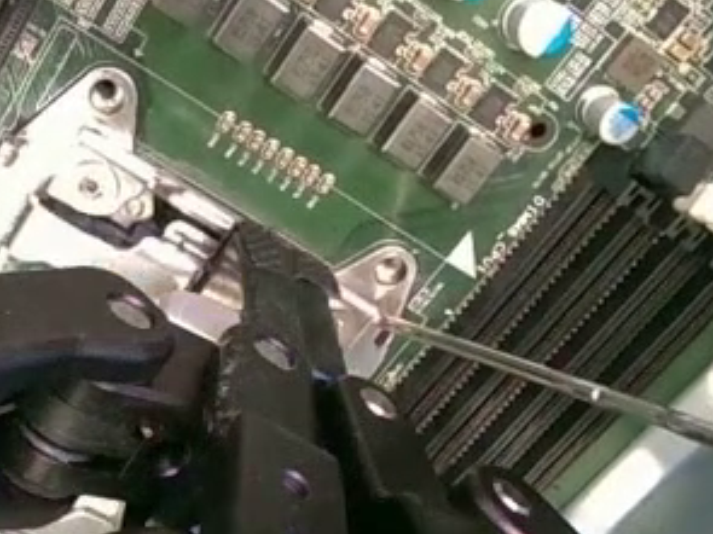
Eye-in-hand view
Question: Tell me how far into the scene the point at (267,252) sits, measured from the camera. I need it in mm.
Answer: about 151 mm

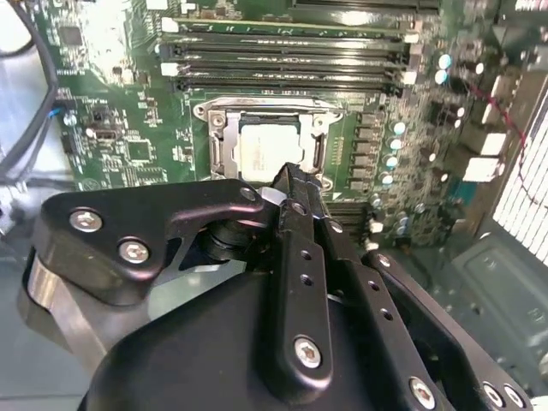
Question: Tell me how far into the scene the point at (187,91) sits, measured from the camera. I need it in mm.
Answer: about 222 mm

